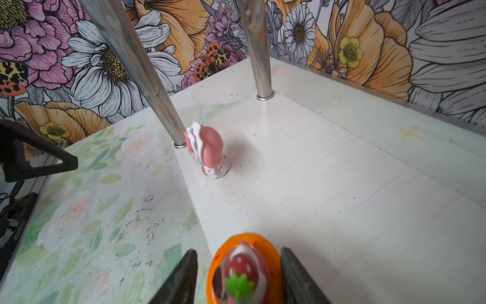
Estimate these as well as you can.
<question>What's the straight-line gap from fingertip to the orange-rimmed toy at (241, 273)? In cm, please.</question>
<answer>1.0</answer>
